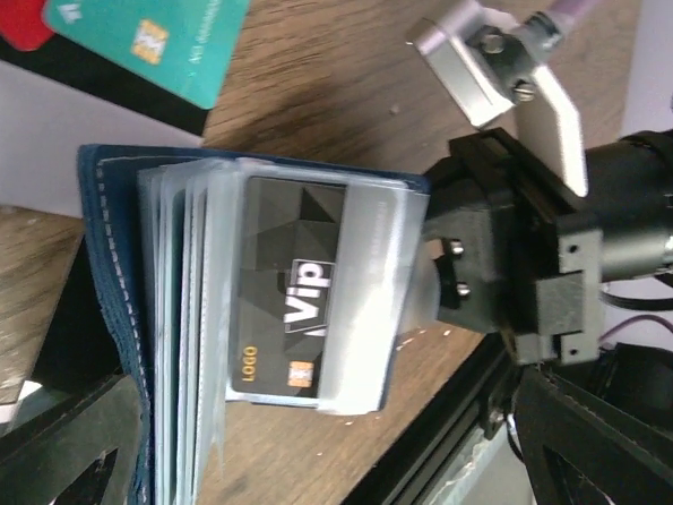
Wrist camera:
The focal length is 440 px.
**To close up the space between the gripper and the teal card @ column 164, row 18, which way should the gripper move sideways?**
Left

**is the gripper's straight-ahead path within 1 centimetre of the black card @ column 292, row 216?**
No

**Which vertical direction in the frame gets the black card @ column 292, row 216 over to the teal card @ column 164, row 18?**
Up

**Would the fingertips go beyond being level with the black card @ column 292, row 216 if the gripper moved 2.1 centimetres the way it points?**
No

